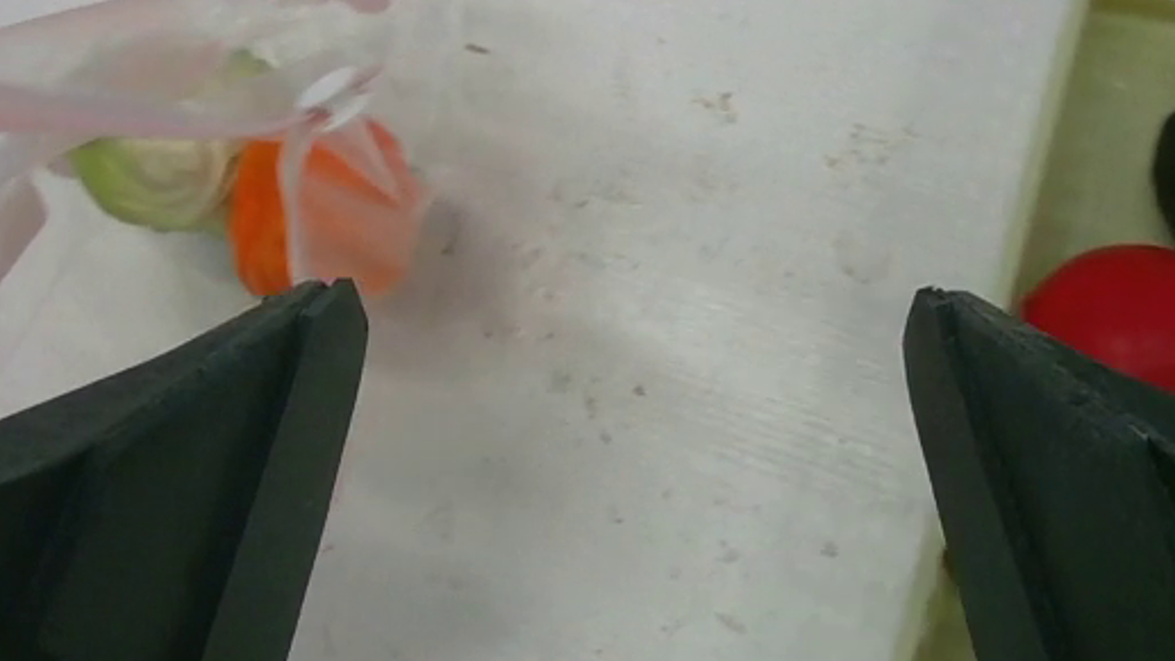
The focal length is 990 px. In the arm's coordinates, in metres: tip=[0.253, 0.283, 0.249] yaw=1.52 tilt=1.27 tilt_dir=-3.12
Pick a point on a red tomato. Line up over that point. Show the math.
Red tomato: pixel (1135, 300)
Going straight down, the gripper lands at: (797, 475)
Gap right in the image: about 0.110 m
Gap up in the image: about 0.040 m
Image right, in the arm's axes = (cos(yaw), sin(yaw)) = (cos(1.52), sin(1.52)) = (0.051, 0.999)
Image up, in the arm's axes = (-sin(yaw), cos(yaw)) = (-0.999, 0.051)
Move = gap right * image right + gap up * image up = 0.110 * (0.051, 0.999) + 0.040 * (-0.999, 0.051) = (-0.034, 0.112) m
New position = tip + move = (0.253, 0.283) + (-0.034, 0.112) = (0.219, 0.395) m
Distance to move = sqrt((-0.034)^2 + 0.112^2) = 0.117 m
Lined up to begin with (within 0.02 m)? 0.117 >= 0.02, so no
